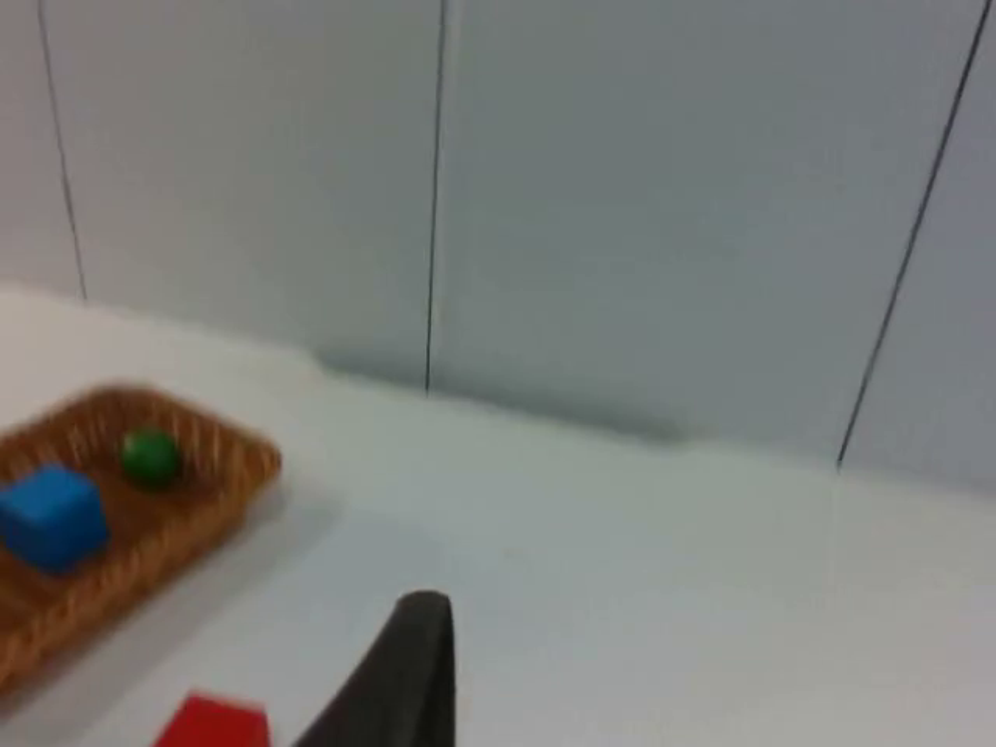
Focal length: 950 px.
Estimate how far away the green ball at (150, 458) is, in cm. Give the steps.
True size ≈ 4.4 cm
Opposite edges: (150, 430), (150, 486)
Apparent size = 486 − 430 = 56 px
Distance = focal length × true size ÷ apparent size = 950 × 4.4 ÷ 56 = 74.6 cm
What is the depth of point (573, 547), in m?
0.735
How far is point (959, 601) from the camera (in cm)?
70.8
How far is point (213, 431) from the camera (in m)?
0.736
